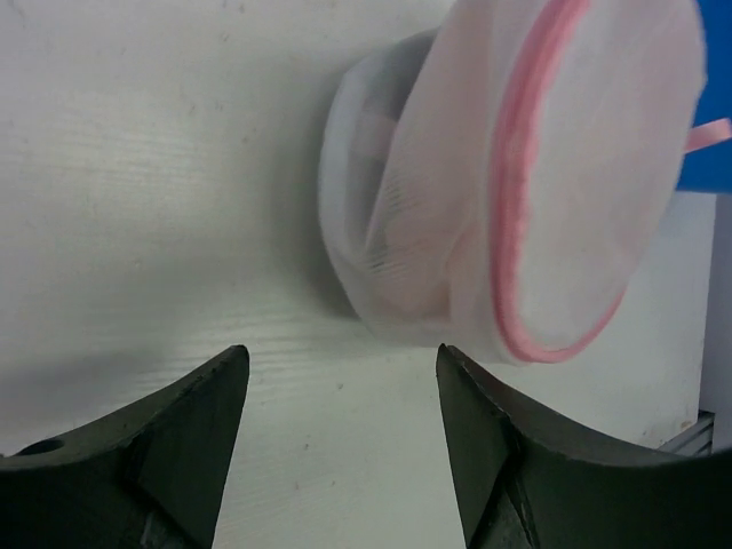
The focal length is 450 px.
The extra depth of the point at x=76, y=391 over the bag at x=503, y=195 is 0.042 m.
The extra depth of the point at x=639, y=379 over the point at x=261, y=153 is 0.303 m.
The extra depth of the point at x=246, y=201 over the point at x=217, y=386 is 0.093 m.
